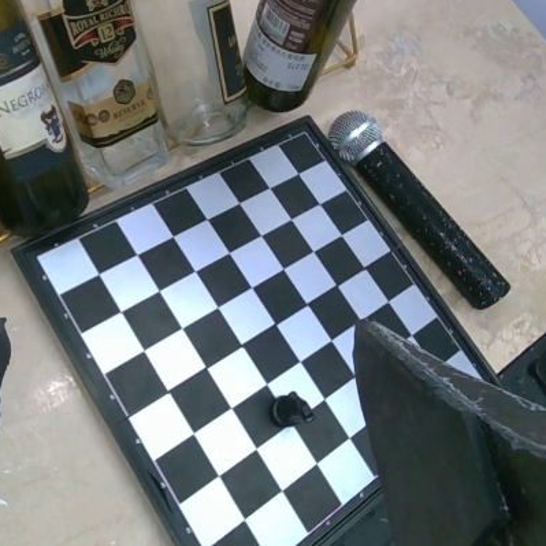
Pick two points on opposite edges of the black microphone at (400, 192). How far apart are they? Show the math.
Physical size ≈ 22.6 cm
Edges: (339, 117), (491, 303)
Size in pixels = √((491 - 339)² + (303 - 117)²) = 240 px
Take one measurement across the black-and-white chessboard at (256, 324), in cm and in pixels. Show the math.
Physical size ≈ 30.8 cm
Edges: (173, 179), (362, 509)
Size in pixels = √((362 - 173)² + (509 - 179)²) = 380 px
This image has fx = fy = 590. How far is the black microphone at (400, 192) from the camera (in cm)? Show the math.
Depth = focal length × physical size / size in pixels = 590 × 22.6 / 240 = 55.6 cm
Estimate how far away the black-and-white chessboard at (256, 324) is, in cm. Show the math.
Depth = focal length × physical size / size in pixels = 590 × 30.8 / 380 = 47.8 cm
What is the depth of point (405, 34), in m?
0.703
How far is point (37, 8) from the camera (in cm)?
40.6
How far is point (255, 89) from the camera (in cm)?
54.3
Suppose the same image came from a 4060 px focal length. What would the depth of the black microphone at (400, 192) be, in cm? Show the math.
Depth = focal length × physical size / size in pixels = 4060 × 22.6 / 240 = 382.3 cm
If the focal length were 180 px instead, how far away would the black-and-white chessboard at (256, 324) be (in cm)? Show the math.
Depth = focal length × physical size / size in pixels = 180 × 30.8 / 380 = 14.6 cm
